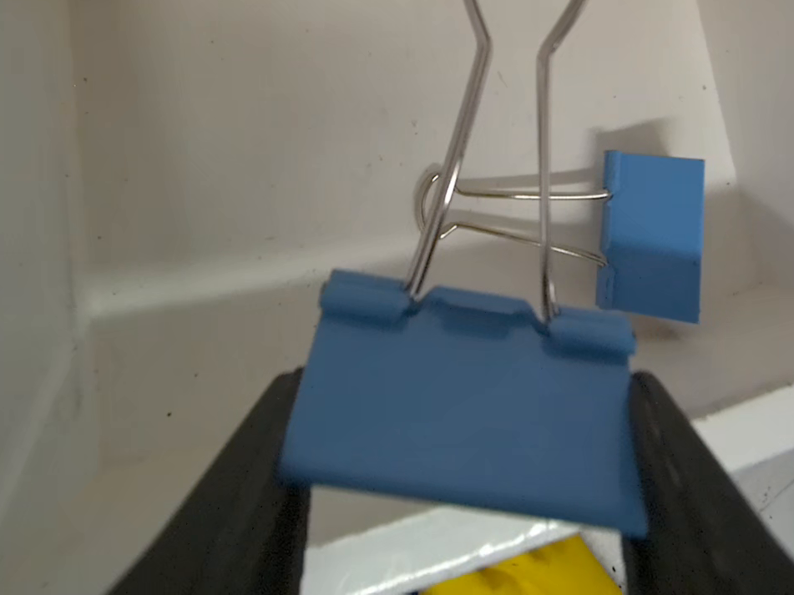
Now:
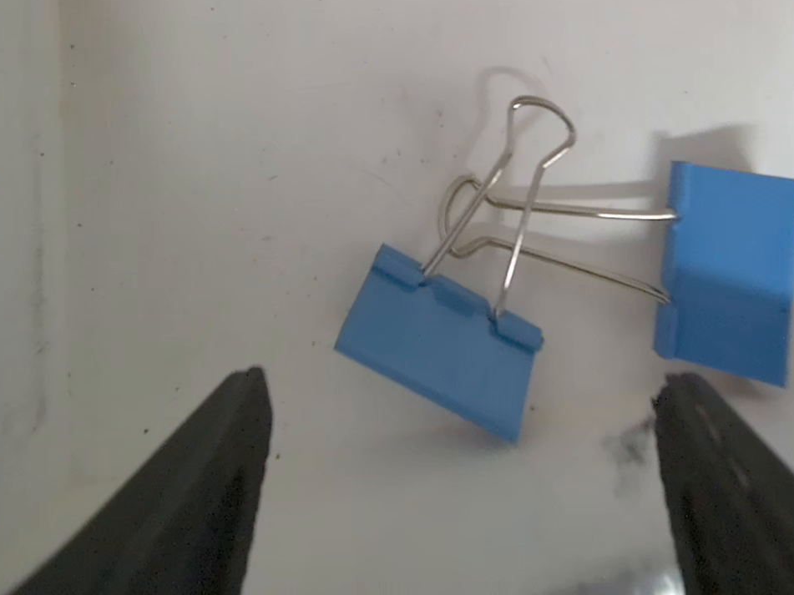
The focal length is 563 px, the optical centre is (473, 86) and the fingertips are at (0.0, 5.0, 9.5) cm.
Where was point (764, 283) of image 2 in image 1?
[679, 244]
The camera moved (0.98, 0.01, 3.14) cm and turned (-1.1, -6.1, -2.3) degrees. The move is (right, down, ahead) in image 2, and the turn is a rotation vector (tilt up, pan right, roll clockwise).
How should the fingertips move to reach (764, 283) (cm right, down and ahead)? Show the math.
Match in image 1: (679, 244)
Lens distortion: small
Without the rotation = (679, 244) rotated by (1.1, 6.1, 2.3) degrees = (742, 249)
Shift in y = 249 - 283 = -34 px
Pixels from centre = 249 - 86 = 163 px
Depth = (focal length * move down - pixels from centre * move ahead) / shift = (563 * 0.01 - 163 * 3.14) / (-34) = (5.63 - 511.82) / (-34) = -506.19 / (-34) = 14.9 cm
Right of the camera ~ 7.7 cm
Down from the camera ~ 4.9 cm
Offset = (right, down, depth) - fingertips = (7.7, 4.9, 14.9) - (0.0, 5.0, 9.5) = (7.7, -0.1, 5.4) cm
Is that point where the fingertips would close? no
